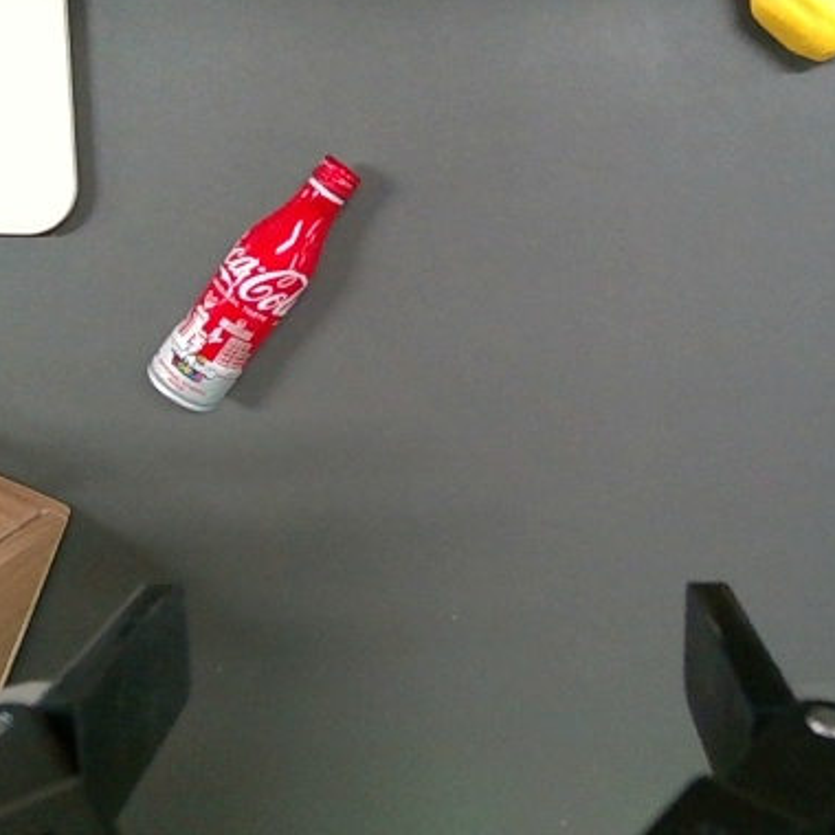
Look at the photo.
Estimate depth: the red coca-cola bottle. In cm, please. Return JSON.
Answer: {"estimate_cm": 52.6}
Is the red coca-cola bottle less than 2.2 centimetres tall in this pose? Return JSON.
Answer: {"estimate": false}
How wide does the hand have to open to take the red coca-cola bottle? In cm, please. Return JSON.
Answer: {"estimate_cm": 4.9}
